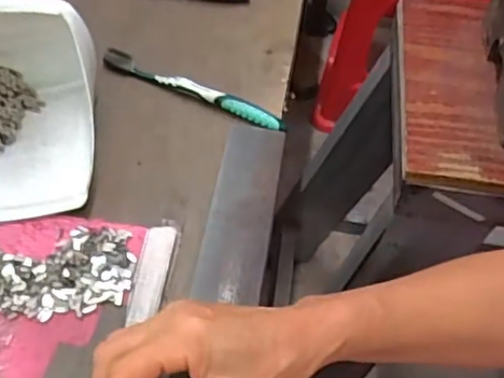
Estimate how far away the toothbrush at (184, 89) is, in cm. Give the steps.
Edge pixels: (104, 55), (284, 126)
True span across the line of sight ~ 17.6 cm
Span in the image = sqrt((284 - 104)**2 + (126 - 55)**2) = 193 px
Focal length ~ 630 px
Distance = focal length * true span / span in the image = 630 * 17.6 / 193 = 57.5 cm
